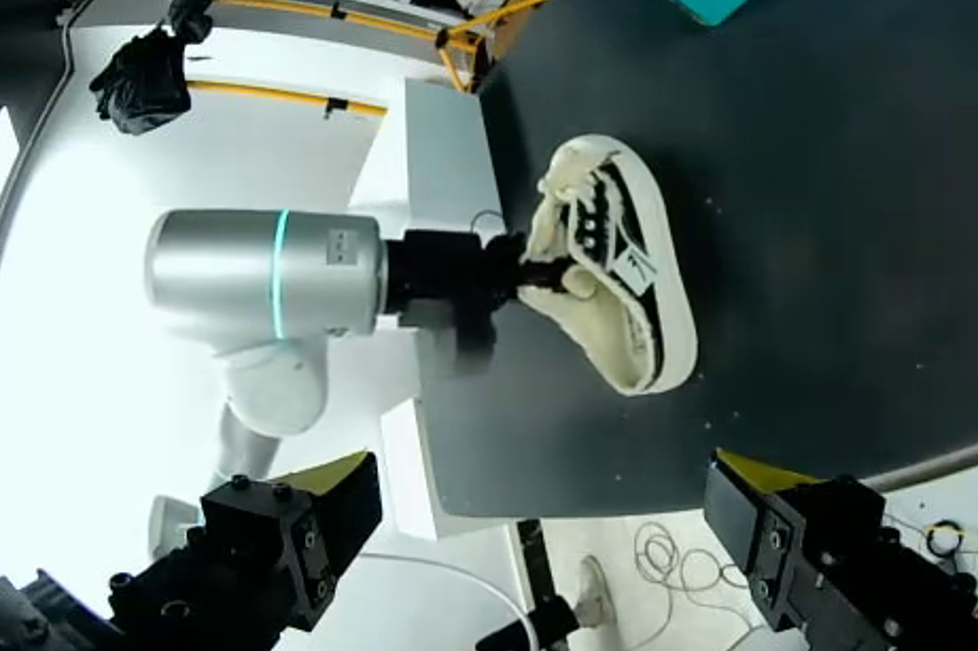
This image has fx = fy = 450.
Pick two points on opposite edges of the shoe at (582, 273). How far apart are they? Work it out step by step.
Actual span ~ 13.5 cm
Edge pixels: (520, 290), (672, 251)
Apparent span = sqrt((672 - 520)**2 + (290 - 251)**2) = 157 px
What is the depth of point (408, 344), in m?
1.806
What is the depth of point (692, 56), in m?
0.361
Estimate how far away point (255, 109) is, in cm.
171.9
